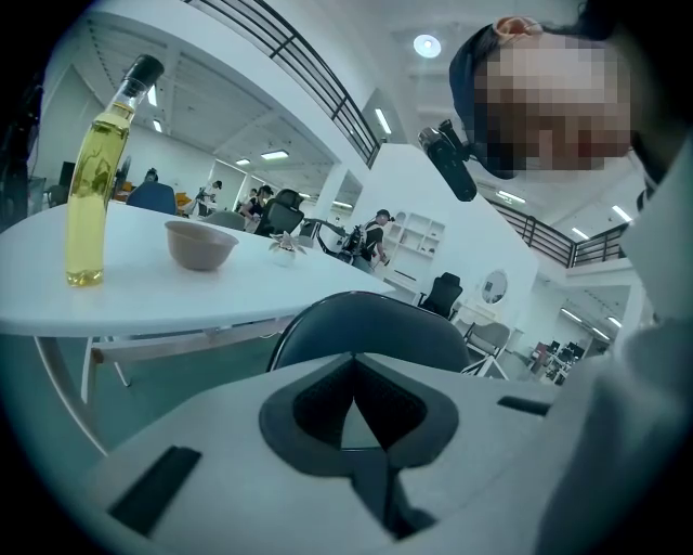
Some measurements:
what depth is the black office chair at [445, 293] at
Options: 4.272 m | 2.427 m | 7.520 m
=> 2.427 m
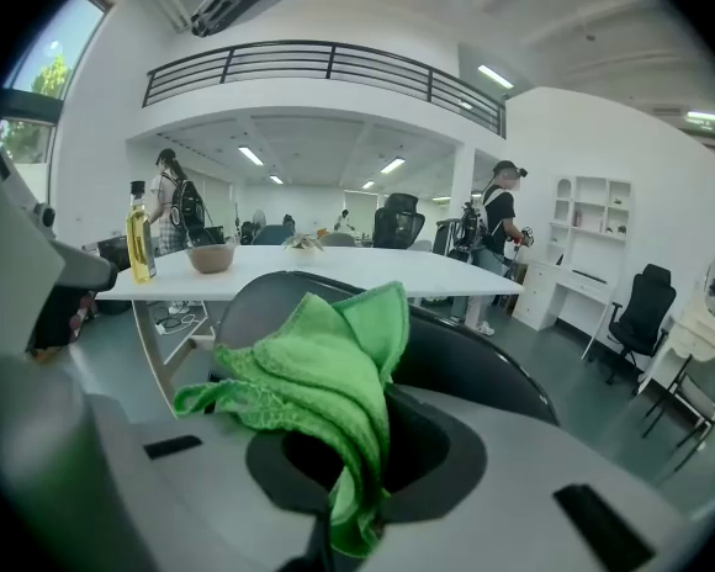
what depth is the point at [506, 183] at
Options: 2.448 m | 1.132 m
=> 1.132 m
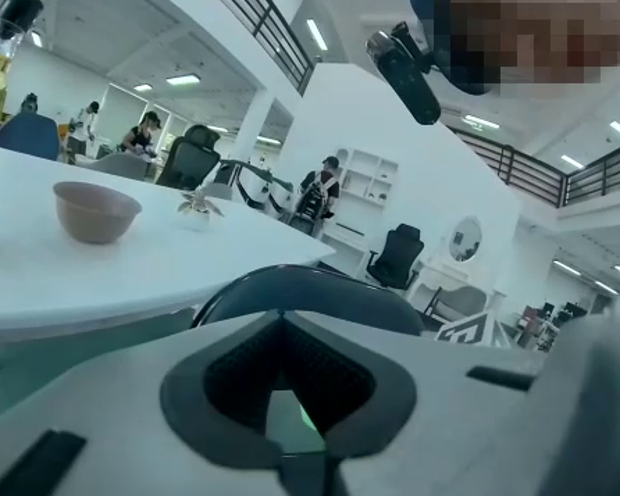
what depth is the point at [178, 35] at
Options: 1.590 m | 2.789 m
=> 1.590 m
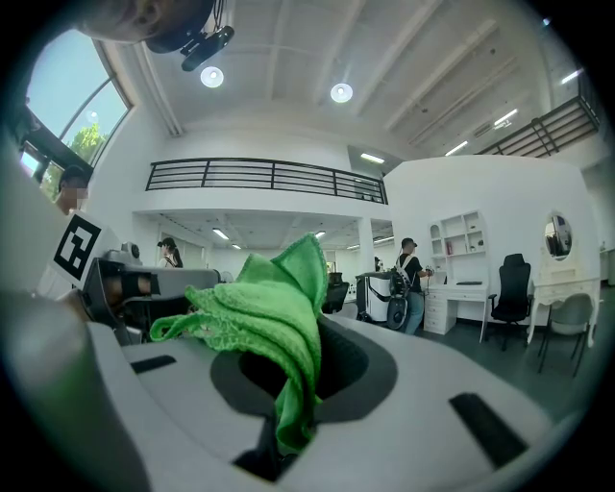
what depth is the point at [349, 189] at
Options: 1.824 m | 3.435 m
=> 3.435 m
